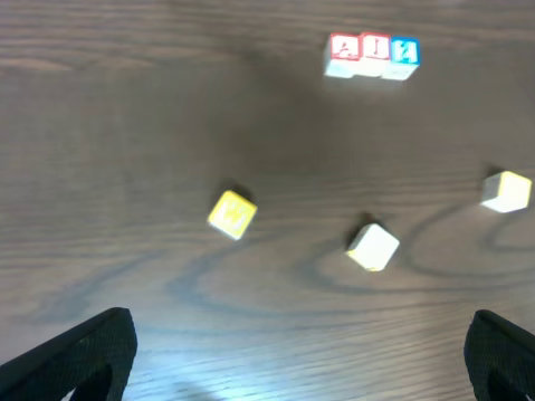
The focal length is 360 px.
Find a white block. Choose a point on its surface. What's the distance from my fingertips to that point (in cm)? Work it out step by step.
Where the fingertips would meet: at (293, 329), depth: about 9.5 cm
White block: at (507, 187), depth: about 35.2 cm
Forward = object depth - fingertip depth = 35.2 - 9.5 = 25.7 cm
Right of the fingertips: about 20.6 cm
Down from the fingertips: about -4.7 cm
Distance = sqrt(forward^2 + right^2 + down^2) = sqrt(25.7^2 + 20.6^2 + (-4.7)^2) = 33.3 cm
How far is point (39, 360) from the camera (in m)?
0.065
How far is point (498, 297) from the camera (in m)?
0.361
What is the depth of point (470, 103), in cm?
40.2
